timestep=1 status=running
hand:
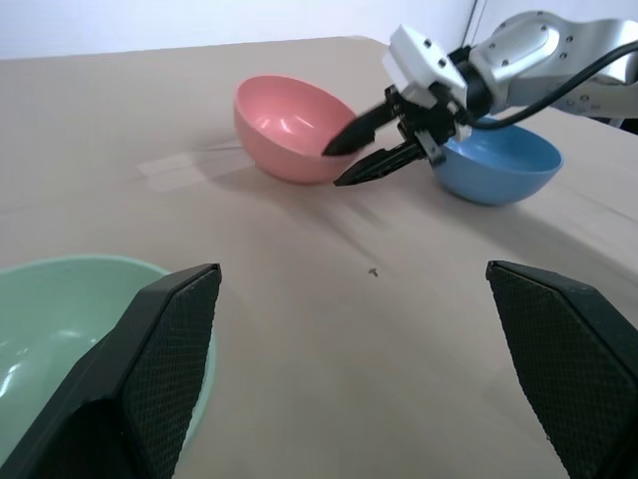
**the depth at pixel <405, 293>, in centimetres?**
The depth is 28.3 cm.

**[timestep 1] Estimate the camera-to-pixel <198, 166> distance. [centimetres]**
38.3 cm from the camera.

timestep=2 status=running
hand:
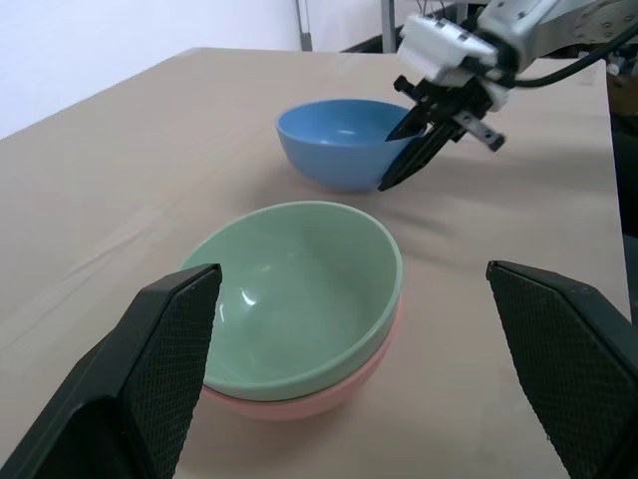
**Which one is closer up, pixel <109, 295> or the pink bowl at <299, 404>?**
It looks like the pink bowl at <299, 404> is nearer.

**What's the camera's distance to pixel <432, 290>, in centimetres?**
That's 28.5 cm.

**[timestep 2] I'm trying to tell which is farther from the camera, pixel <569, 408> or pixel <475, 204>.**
My answer is pixel <475, 204>.

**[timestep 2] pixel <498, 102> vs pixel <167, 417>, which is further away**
Pixel <498, 102>, it's more distant.

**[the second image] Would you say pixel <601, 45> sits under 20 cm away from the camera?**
No.

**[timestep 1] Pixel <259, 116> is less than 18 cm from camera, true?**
No.

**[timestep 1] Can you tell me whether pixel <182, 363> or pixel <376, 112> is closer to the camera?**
It's pixel <182, 363>.

